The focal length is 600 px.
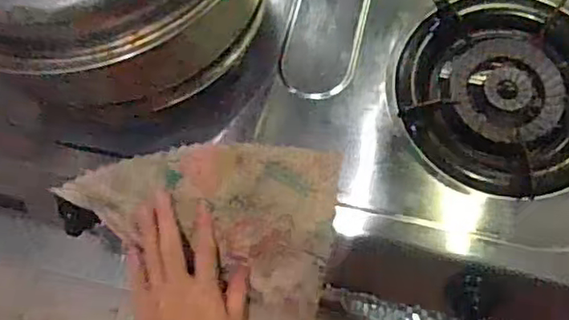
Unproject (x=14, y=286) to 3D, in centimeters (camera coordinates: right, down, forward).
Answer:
(-57.9, 27.2, 136.7)

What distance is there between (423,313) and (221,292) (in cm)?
20.7

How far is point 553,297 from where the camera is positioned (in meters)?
0.59

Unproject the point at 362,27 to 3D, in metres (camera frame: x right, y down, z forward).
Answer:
(0.084, -0.142, 0.634)

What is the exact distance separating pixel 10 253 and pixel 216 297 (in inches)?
36.91

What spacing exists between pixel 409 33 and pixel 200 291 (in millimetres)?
336

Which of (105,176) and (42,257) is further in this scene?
(42,257)

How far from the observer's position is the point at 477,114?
0.59 m

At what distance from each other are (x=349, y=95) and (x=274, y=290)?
21.6 cm

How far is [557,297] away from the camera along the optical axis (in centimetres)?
59.3

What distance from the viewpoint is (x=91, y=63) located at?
17.52 inches

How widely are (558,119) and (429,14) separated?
0.565ft

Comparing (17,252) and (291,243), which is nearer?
(291,243)

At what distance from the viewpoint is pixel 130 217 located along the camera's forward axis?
602 millimetres

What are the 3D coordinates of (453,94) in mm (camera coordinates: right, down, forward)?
(174, -68, 604)

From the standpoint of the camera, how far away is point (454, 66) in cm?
61.0

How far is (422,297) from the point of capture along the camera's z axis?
0.61 m

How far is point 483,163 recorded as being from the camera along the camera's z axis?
584 millimetres

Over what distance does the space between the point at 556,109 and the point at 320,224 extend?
0.27m

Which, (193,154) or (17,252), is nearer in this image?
(193,154)

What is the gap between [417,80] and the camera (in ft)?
2.02
